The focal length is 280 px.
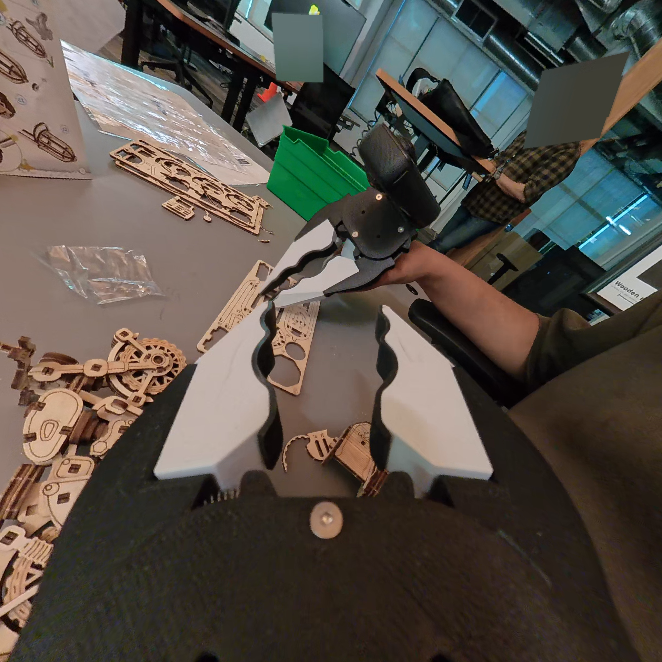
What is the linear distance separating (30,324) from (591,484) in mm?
367

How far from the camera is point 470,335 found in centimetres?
38.6

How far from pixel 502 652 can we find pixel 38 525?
15.1 cm

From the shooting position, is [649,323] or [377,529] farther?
[649,323]

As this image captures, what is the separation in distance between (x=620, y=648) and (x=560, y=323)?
0.404 meters

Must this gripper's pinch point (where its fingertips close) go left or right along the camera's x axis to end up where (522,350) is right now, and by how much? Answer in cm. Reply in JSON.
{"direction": "right", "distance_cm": 25.5}

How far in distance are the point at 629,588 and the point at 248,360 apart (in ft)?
0.755

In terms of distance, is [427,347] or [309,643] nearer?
[309,643]

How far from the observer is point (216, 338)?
23.2cm

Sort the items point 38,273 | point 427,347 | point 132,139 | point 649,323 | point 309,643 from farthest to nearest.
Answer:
point 132,139, point 649,323, point 38,273, point 427,347, point 309,643

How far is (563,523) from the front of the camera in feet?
0.176

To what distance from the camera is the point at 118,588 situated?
0.138 feet

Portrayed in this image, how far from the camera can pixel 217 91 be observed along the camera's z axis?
3.550 metres

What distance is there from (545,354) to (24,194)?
0.549m

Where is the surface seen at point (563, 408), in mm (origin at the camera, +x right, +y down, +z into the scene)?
(200, 66, 238)

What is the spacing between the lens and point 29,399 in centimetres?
13.8

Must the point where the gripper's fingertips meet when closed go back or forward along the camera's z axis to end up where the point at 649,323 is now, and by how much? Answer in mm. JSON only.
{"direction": "forward", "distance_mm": 107}

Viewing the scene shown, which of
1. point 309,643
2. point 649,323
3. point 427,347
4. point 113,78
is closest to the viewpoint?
point 309,643

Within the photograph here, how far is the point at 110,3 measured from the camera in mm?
1696

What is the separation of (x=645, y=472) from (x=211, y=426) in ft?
0.817

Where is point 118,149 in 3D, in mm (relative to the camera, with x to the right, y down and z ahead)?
(-245, -208, 319)

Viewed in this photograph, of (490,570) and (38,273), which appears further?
(38,273)

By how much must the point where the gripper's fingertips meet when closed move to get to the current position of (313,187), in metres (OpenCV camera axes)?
(-0.031, -0.233, 0.326)

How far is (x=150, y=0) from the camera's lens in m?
1.566

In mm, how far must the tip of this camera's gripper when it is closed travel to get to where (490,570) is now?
123

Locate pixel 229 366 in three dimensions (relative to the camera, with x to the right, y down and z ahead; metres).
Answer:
(-0.033, 0.012, 0.091)

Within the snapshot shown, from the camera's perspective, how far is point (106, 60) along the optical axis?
0.486m
